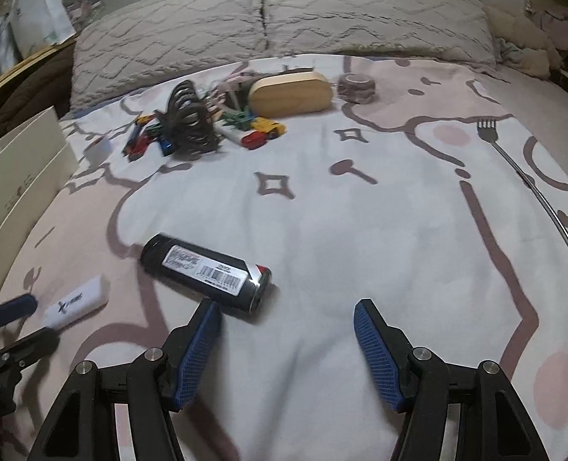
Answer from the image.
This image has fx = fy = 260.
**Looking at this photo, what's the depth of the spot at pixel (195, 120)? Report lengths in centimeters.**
The spot at pixel (195, 120) sits about 19.5cm away.

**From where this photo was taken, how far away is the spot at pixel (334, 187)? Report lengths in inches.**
The depth is 6.6in.

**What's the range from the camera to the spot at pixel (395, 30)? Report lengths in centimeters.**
That's 43.5cm.

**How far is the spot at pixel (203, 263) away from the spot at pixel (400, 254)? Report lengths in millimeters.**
103mm or so.

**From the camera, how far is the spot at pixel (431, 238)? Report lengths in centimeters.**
12.9cm, roughly.

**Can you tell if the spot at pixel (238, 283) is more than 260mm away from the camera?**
No.

